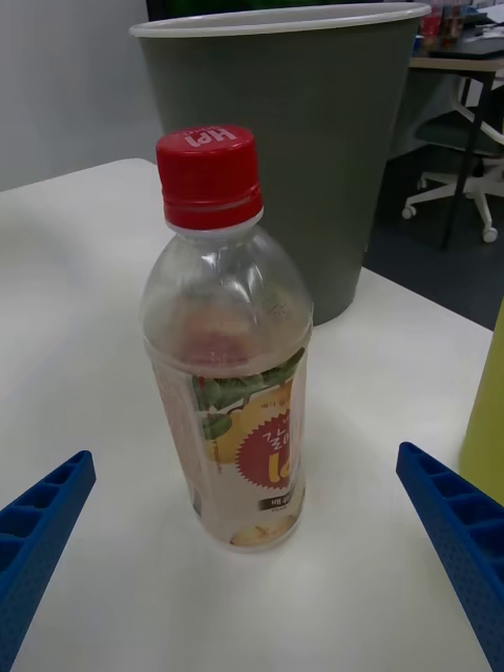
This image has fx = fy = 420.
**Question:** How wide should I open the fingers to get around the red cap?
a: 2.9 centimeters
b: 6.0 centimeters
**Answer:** a

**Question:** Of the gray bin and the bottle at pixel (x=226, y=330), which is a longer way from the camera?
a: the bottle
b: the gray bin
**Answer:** b

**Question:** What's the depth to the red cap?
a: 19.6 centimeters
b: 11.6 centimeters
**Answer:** b

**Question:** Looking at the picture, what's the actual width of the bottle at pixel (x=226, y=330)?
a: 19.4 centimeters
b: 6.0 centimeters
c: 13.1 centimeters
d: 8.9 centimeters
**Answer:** b

